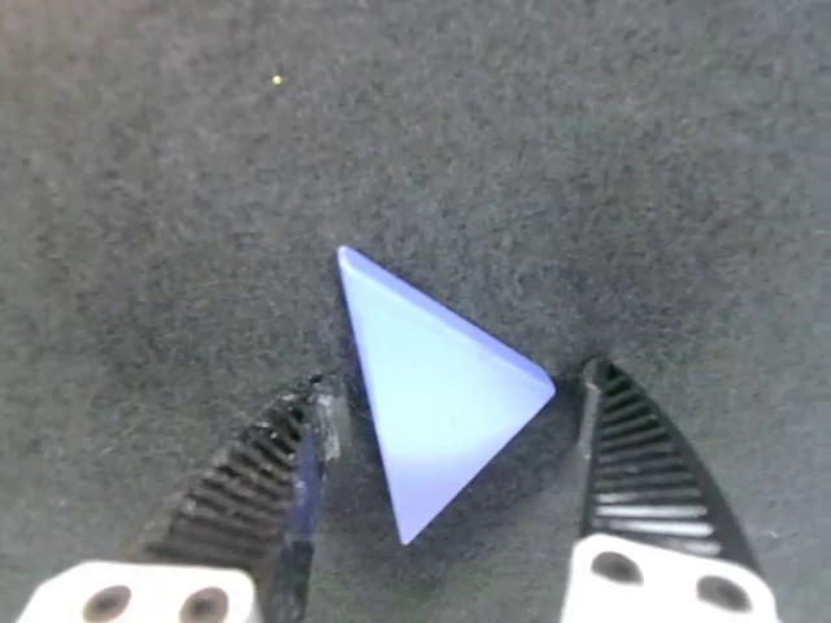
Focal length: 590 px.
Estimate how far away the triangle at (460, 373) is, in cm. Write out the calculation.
True span ≈ 3.5 cm
Opposite edges: (368, 396), (527, 358)
Span in pixels = √((527 − 368)² + (396 − 358)²) = 163 px
Distance = focal length × true span / span in pixels = 590 × 3.5 / 163 = 12.7 cm
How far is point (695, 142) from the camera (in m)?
0.110
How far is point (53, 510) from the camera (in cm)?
13.8
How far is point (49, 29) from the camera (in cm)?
9.2
